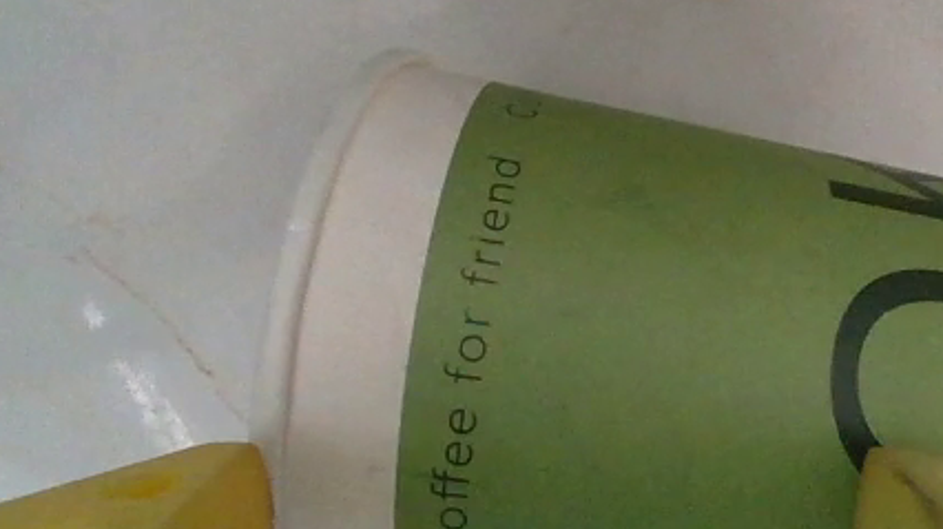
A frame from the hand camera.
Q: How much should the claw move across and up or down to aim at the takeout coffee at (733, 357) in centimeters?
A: right by 1.9 centimetres; up by 1.2 centimetres
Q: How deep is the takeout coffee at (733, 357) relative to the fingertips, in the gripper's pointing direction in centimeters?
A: 0.8 centimetres
